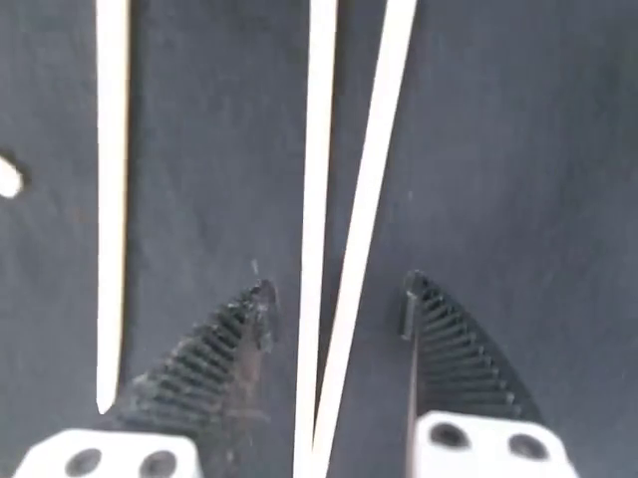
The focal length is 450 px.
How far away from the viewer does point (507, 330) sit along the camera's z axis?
0.484 feet

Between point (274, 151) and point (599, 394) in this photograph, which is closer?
point (274, 151)

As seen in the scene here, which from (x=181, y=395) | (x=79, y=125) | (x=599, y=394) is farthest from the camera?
(x=599, y=394)

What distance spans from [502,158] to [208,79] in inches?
3.24

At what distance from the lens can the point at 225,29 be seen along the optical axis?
0.109m

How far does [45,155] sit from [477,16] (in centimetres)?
11.5

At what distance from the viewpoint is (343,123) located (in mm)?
120

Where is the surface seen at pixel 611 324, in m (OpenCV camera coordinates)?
(0.099, 0.030, 0.150)

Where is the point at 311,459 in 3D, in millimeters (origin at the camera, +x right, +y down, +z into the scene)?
(0, 80, 159)

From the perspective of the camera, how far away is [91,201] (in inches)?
4.77

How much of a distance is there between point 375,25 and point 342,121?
0.96 inches

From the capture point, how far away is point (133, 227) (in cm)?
12.4

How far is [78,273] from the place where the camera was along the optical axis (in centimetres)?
12.8

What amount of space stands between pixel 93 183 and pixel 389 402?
0.115 m

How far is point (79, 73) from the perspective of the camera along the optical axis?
0.110 metres

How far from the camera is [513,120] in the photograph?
124 millimetres

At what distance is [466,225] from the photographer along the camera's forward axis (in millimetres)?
133

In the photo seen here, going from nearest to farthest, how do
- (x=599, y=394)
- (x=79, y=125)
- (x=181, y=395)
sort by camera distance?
(x=181, y=395)
(x=79, y=125)
(x=599, y=394)

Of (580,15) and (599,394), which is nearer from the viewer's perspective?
(580,15)

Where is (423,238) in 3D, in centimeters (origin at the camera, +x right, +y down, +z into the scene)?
(3.3, 0.2, 13.3)

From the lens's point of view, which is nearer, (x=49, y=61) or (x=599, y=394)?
(x=49, y=61)

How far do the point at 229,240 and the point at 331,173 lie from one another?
3.4 centimetres

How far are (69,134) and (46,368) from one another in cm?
7.3
